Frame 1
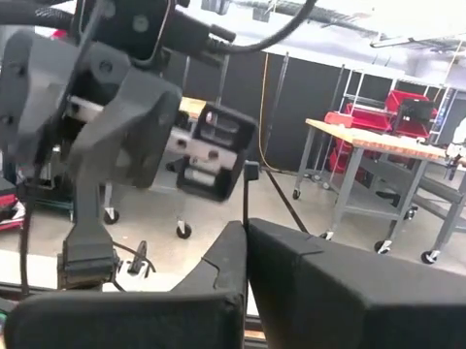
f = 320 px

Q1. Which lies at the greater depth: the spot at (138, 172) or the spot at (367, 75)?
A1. The spot at (367, 75) is further.

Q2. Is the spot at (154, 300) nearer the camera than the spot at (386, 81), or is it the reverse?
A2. The spot at (154, 300) is closer to the camera.

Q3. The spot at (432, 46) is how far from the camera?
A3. Roughly 4.70 metres.

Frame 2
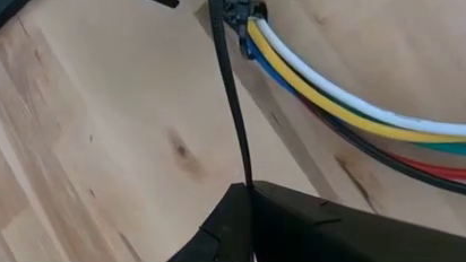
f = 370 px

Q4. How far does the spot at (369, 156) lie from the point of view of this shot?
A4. 0.17 metres, roughly.

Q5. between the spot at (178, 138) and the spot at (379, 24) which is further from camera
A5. It's the spot at (178, 138).

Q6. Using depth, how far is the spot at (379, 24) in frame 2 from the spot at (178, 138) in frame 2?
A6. approx 0.11 metres

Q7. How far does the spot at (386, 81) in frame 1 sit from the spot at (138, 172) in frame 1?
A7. Somewhere around 4.81 metres.

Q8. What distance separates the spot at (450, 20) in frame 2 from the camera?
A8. Estimated at 0.15 metres.

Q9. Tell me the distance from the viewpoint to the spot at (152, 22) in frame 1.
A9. The spot at (152, 22) in frame 1 sits about 0.18 metres away.

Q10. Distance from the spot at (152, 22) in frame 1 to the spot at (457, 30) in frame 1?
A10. Somewhere around 5.41 metres.

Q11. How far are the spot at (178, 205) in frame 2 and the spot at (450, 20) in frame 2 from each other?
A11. They're about 0.16 metres apart.

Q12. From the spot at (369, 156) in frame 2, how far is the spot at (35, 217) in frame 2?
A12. Close to 0.23 metres.

